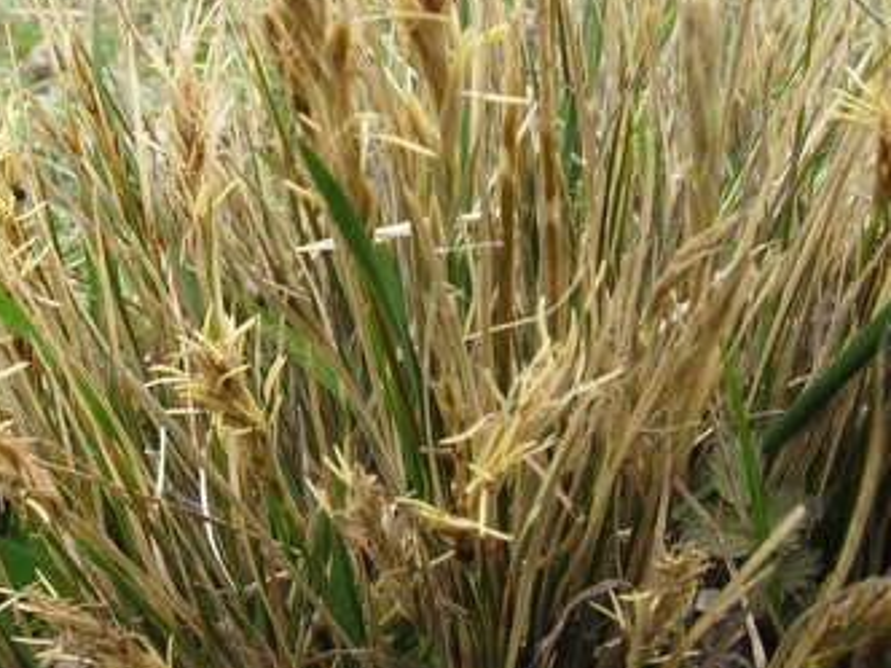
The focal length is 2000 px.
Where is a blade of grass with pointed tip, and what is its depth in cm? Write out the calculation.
Position in the image: (385, 320)
Endpoints: (307, 146), (425, 489)
Apparent size = √((425 − 307)² + (489 − 146)²) = 363 px
True size ≈ 5.4 cm
Distance from the camera = focal length × true size / apparent size = 2000 × 5.4 / 363 = 29.8 cm
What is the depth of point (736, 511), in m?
0.33
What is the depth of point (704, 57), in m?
0.25
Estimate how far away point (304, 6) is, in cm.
24.6
